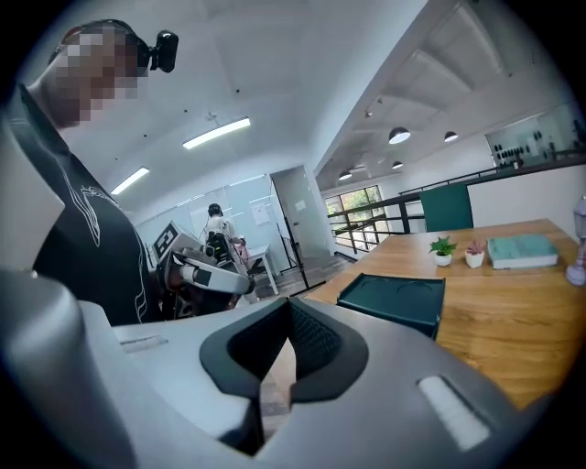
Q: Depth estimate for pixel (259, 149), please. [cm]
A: 310 cm
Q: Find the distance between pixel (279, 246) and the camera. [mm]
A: 3166 mm
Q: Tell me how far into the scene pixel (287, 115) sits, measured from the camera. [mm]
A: 2505 mm
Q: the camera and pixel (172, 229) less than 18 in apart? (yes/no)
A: yes
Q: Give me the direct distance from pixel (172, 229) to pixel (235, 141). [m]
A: 3.47 m
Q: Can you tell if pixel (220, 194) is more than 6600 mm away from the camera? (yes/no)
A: no
